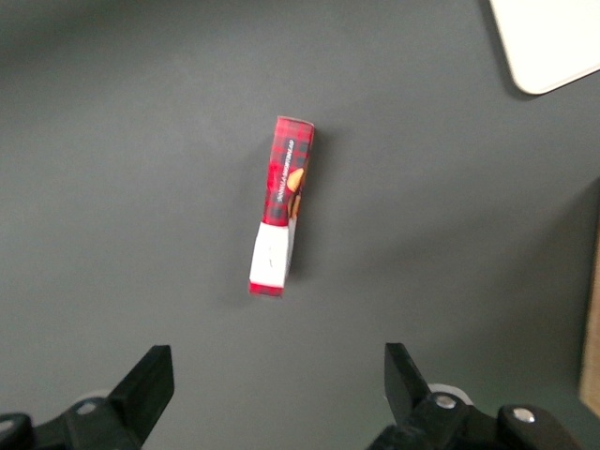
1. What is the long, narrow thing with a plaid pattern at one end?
It looks like a small cardboard snack box.
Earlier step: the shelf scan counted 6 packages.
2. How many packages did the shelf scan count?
The shelf scan counted 6 packages.
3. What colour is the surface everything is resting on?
The surface is grey.
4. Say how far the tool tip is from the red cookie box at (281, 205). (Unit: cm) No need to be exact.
25 cm in a straight line.
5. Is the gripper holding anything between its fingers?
No, it isn't.
